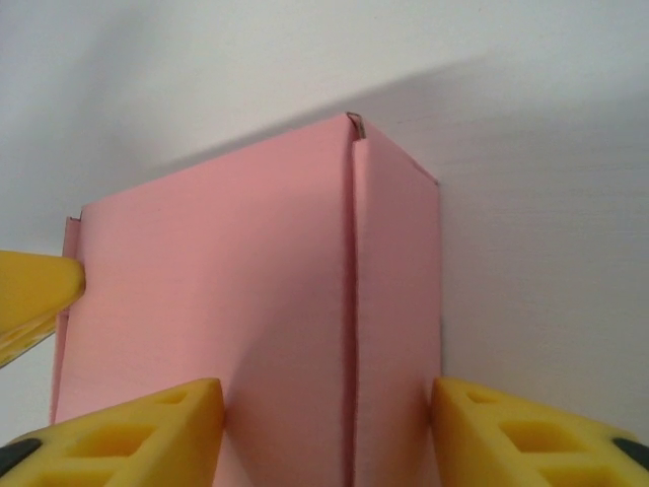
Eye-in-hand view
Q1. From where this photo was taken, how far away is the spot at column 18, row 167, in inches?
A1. 15.2

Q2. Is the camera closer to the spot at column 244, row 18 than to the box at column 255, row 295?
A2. no

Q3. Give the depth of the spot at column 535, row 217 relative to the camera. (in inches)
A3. 3.6

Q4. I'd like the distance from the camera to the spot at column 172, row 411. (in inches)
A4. 2.9

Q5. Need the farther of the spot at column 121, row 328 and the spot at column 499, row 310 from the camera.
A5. spot at column 121, row 328

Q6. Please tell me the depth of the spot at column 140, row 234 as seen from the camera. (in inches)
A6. 5.3

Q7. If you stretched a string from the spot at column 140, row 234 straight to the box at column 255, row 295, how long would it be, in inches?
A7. 2.5

